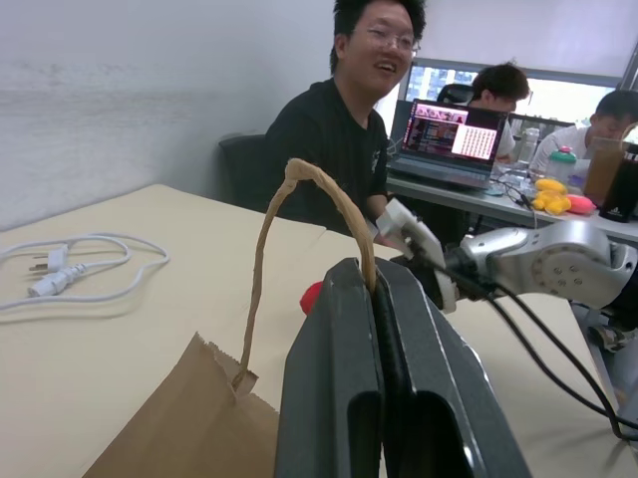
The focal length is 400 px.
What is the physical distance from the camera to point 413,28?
0.867 m

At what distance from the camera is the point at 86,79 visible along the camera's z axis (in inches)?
27.30

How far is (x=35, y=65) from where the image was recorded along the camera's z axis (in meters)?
0.619

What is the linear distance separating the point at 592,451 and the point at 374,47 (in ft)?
2.624

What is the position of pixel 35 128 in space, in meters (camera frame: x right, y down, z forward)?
(-0.463, -0.183, 0.635)

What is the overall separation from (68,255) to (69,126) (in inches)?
10.93

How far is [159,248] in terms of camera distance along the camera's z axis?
1.982 feet

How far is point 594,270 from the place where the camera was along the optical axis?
33.3cm

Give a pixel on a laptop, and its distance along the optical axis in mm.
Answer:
(453, 138), 1350 mm

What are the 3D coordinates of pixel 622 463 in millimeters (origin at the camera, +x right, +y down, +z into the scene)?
(269, 198, 342)

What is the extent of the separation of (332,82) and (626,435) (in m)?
0.821

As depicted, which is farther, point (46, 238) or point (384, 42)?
point (384, 42)

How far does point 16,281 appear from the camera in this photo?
47.5 cm

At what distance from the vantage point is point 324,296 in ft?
0.246

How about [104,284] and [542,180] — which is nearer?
[104,284]

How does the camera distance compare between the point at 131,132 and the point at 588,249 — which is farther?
the point at 131,132

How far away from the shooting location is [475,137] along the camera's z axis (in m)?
1.327
